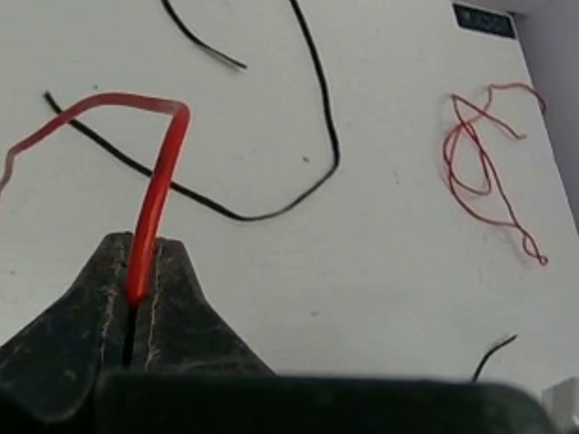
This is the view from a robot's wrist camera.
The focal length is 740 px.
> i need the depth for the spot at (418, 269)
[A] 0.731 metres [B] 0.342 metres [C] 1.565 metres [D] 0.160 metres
A
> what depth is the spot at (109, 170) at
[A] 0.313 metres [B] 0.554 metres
B
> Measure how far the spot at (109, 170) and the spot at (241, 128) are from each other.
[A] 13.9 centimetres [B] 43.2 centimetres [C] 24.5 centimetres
A
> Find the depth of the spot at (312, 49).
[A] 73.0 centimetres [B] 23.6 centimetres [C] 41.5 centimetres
A
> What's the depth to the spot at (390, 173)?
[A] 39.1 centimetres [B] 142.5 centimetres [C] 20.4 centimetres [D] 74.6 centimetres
D
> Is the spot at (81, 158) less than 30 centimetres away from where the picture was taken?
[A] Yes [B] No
B
